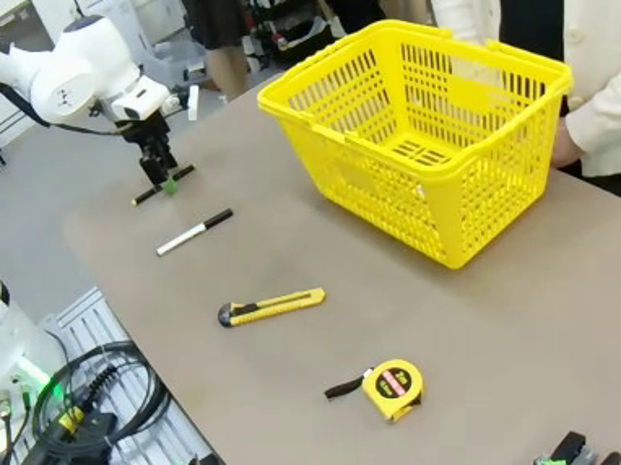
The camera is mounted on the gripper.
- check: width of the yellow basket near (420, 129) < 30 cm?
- no
